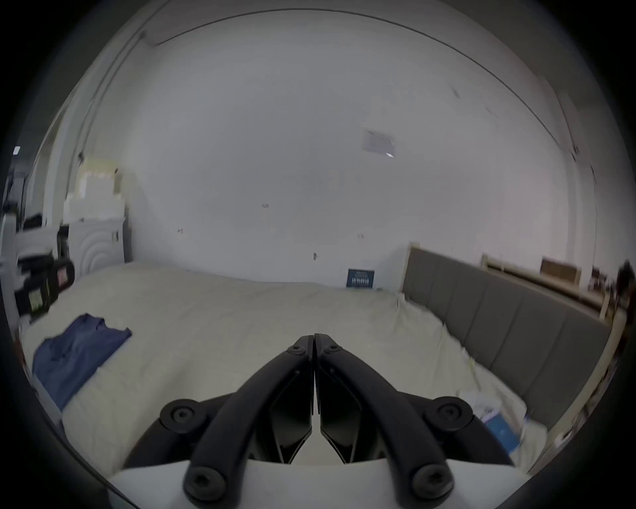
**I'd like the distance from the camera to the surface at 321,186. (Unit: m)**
1.090 m

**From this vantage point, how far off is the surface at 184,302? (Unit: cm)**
68.5 cm

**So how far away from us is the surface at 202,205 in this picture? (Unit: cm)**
107.9 cm

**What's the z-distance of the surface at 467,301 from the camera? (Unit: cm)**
53.1 cm

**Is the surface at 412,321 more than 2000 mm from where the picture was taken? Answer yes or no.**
No

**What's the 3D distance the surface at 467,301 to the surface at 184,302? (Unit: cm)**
114.7 cm

